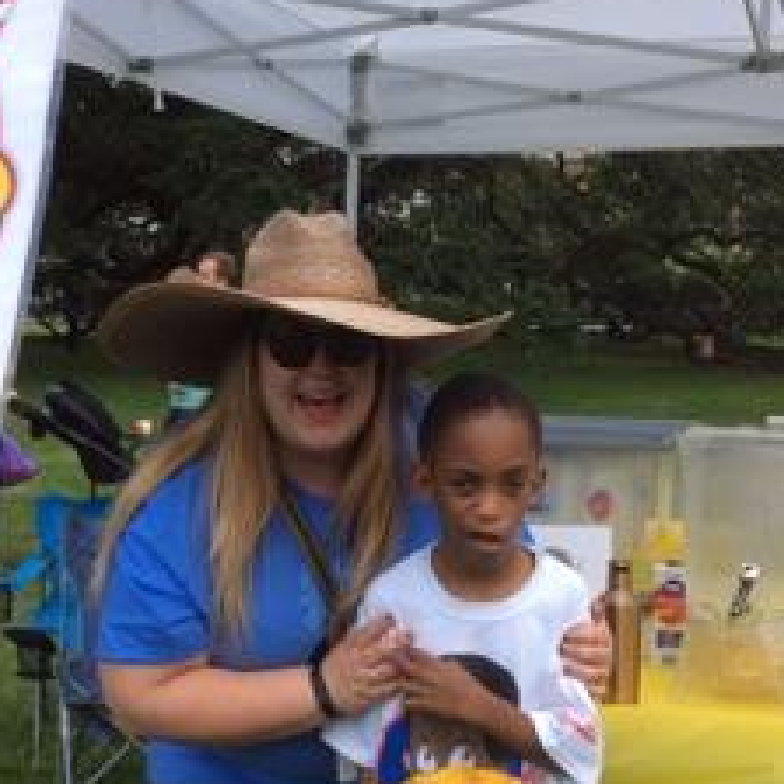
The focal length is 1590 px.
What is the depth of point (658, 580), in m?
3.145
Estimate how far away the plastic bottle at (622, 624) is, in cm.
275.8
